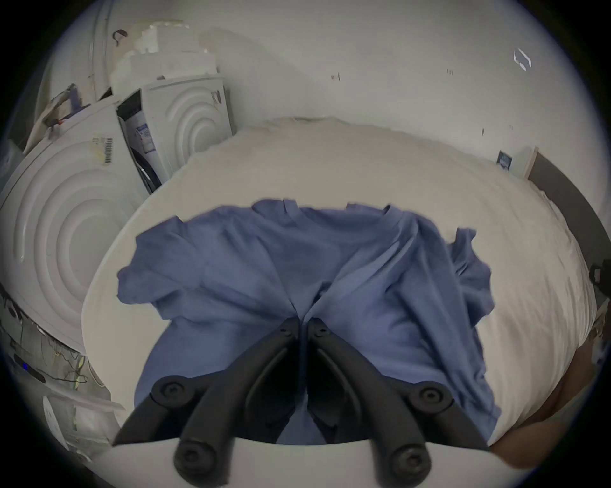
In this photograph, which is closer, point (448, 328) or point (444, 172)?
point (448, 328)

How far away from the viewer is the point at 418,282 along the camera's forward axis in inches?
6.34

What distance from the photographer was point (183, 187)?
34.6 cm

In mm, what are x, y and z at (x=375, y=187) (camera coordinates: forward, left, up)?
(310, -130, 106)

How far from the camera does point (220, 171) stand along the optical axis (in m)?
0.378

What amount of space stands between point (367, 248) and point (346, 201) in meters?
0.110

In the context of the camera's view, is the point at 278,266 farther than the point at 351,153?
No

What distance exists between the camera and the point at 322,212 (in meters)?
0.238

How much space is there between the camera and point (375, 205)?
0.275 m

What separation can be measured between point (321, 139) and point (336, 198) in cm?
33.4

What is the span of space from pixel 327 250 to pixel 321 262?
0.018m

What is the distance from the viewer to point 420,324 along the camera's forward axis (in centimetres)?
14.1

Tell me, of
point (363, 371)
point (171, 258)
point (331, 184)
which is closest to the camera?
point (363, 371)

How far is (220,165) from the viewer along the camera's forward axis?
402mm

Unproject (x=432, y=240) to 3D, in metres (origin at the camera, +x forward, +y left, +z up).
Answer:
(0.189, -0.158, 0.005)

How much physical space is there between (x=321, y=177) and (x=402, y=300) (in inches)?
10.32

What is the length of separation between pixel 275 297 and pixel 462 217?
36.3 centimetres

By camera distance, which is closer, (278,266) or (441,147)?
(278,266)

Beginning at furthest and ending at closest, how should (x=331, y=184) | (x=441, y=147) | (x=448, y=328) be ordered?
(x=441, y=147)
(x=331, y=184)
(x=448, y=328)

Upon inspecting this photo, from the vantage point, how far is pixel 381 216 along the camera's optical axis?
224 millimetres

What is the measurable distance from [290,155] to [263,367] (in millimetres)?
449

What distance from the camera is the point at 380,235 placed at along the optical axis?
8.43 inches

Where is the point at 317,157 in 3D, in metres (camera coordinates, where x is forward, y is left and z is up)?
(0.399, -0.027, 0.208)
